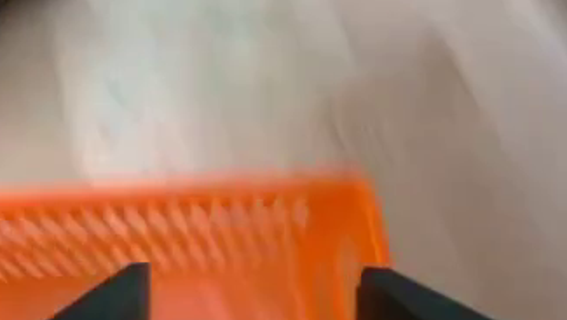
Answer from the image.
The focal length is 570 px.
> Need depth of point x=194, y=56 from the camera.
around 10.8 inches
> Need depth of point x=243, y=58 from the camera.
around 11.0 inches
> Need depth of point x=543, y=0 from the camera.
around 12.9 inches
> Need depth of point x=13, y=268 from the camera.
around 7.8 inches
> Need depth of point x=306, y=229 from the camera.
around 8.4 inches
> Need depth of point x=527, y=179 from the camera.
around 10.7 inches
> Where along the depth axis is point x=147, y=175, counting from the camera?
around 9.5 inches
